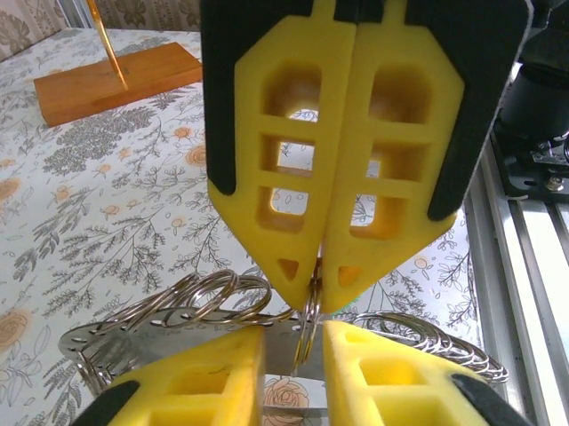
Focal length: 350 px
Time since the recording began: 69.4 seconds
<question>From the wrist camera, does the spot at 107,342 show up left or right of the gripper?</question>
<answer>left</answer>
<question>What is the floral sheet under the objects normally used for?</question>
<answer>A sheet like that is normally used to cover and protect a table or other surface.</answer>
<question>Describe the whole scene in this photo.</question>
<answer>A yellow and black gripper is holding thin metal rings above a surface covered in a white, floral-patterned sheet. More shiny rings hang on a metal rack below it. A wooden block with an upright rod stands in the background, and metal rails run along the right side.</answer>
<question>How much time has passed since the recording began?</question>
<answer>69.4 seconds have passed since the recording began.</answer>
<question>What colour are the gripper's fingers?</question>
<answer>Yellow, with black parts</answer>
